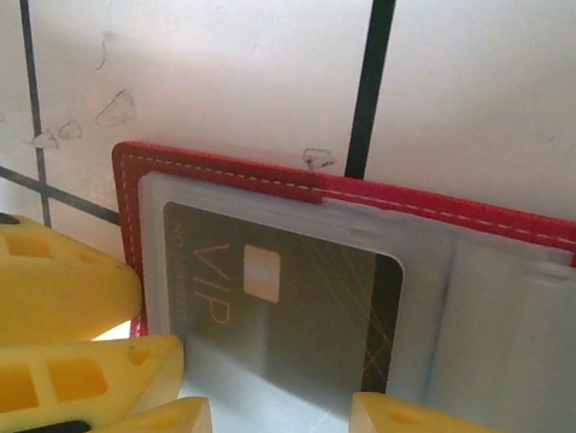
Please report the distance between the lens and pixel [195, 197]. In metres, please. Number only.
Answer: 0.101
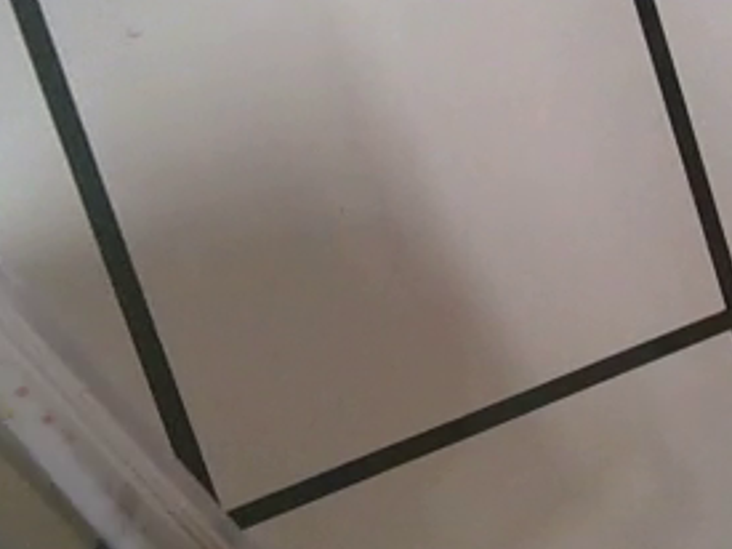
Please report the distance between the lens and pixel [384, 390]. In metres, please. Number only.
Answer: 0.180
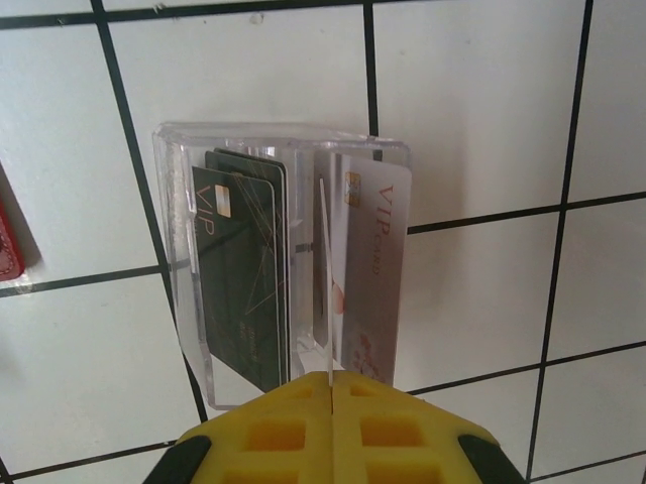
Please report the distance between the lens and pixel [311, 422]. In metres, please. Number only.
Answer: 0.067
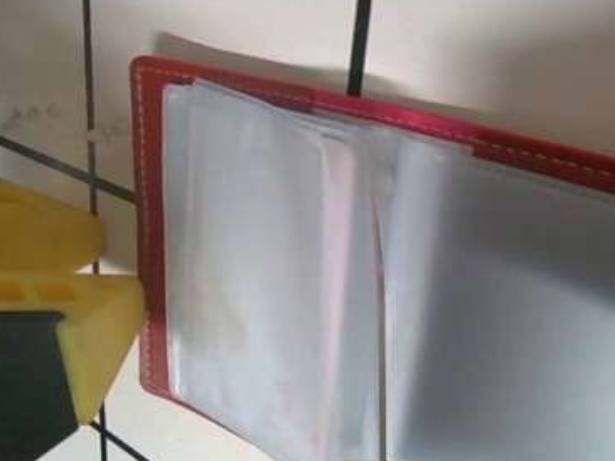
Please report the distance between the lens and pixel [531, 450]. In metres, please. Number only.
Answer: 0.133
